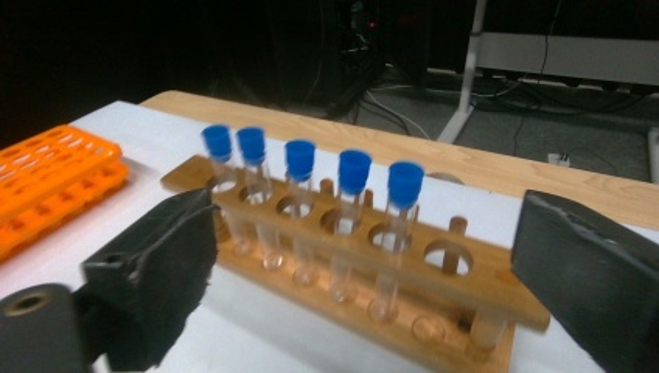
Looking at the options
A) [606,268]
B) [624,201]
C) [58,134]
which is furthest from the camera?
[58,134]

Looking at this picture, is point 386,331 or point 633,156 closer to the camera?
point 386,331

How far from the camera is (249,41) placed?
58.07 inches

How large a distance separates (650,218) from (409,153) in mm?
234

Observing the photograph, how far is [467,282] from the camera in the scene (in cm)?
15.4

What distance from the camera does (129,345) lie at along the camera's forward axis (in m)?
0.061

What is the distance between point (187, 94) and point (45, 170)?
1.097 feet

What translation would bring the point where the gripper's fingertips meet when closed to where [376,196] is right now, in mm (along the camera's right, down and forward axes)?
(38, 4, 219)

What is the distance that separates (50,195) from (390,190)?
329 millimetres

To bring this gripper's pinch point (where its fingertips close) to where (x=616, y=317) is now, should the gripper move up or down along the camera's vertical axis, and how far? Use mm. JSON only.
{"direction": "down", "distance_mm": 18}

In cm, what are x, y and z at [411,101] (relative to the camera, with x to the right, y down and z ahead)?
(45.3, -46.3, 186.0)

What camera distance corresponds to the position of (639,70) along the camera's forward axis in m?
1.245

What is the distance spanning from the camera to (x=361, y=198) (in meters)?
0.177

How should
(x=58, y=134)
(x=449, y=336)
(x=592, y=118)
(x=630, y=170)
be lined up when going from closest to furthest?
(x=449, y=336) → (x=58, y=134) → (x=630, y=170) → (x=592, y=118)

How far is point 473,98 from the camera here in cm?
178.1

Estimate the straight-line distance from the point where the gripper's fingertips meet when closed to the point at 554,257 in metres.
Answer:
0.057

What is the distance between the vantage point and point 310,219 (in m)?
0.194

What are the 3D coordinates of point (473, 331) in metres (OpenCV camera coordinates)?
(0.081, 0.082, 0.189)

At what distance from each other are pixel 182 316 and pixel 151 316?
1.1 cm

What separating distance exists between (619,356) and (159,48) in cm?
162.2

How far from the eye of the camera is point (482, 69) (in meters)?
1.944

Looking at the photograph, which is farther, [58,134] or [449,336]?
[58,134]

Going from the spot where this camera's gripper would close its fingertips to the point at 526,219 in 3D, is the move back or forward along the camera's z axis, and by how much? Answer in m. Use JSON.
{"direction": "back", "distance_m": 0.029}

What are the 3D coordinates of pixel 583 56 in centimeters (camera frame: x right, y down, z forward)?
(98.8, -50.1, 129.9)

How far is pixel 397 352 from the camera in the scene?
0.212m

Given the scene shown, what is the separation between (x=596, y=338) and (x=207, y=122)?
0.544 meters

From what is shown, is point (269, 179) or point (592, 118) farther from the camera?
point (592, 118)
